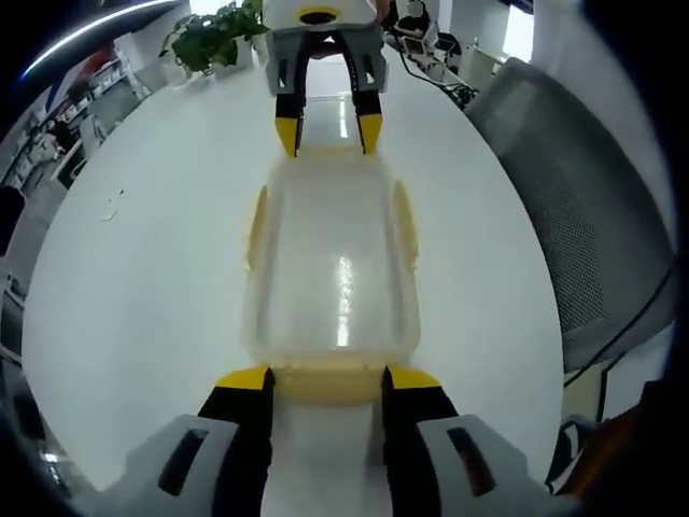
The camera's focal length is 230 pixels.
Operator: Please report the distance between the lens and the container at [329, 269].
Robot: 15.4cm
Operator: Between the yellow end latch at [327, 383] and the container at [329, 269], what's the distance?
Robot: 7.4cm
Operator: How much distance separates the camera from pixel [337, 161]?
Robot: 20.9cm
Operator: Is the yellow end latch at [327, 383] nearer to the camera than pixel [225, 215], or the other way round?
Robot: the yellow end latch at [327, 383]
